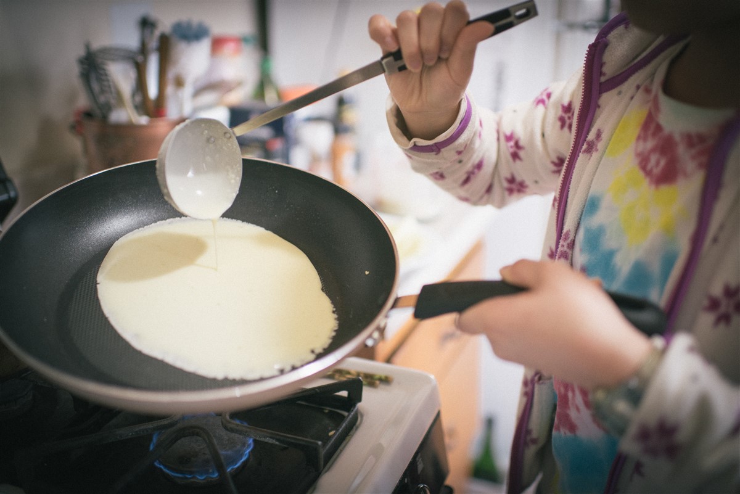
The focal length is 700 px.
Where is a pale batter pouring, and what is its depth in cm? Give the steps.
Position in the image: (215, 300)
Endpoints: (97, 274), (335, 325)
Size in pixels = √((335 − 97)² + (325 − 274)²) = 243 px
Actual size ≈ 18.8 cm
Distance from the camera = focal length × actual size ÷ size in pixels = 700 × 18.8 ÷ 243 = 54.2 cm
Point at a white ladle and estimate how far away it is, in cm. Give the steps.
Position in the image: (200, 168)
Endpoints: (199, 118), (201, 219)
Size in pixels = √((201 − 199)² + (219 − 118)²) = 101 px
Actual size ≈ 8.1 cm
Distance from the camera = focal length × actual size ÷ size in pixels = 700 × 8.1 ÷ 101 = 56.1 cm
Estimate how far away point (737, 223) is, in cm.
41.9
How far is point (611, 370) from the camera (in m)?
0.399
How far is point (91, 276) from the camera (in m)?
0.551
